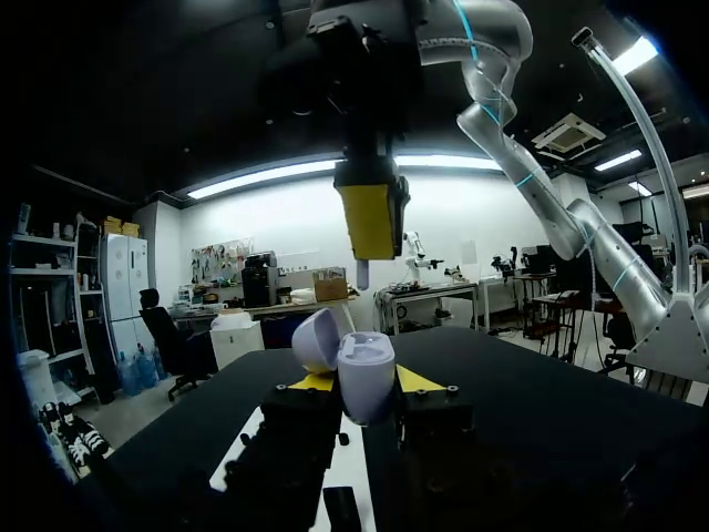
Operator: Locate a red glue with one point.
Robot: Not in view.
